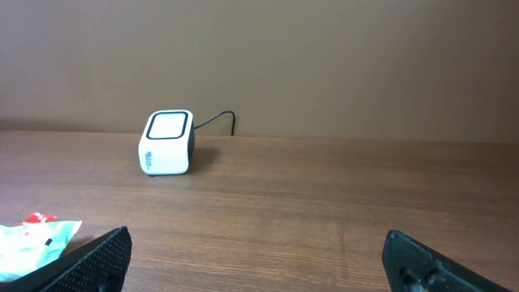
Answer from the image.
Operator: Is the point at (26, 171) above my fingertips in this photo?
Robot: Yes.
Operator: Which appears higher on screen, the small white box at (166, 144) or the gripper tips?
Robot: The small white box at (166, 144) is higher in the image.
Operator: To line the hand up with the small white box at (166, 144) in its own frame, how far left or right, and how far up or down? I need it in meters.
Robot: You'd move 0.164 meters to the left and 0.124 meters down.
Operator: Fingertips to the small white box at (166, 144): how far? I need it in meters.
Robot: 0.411 meters away.
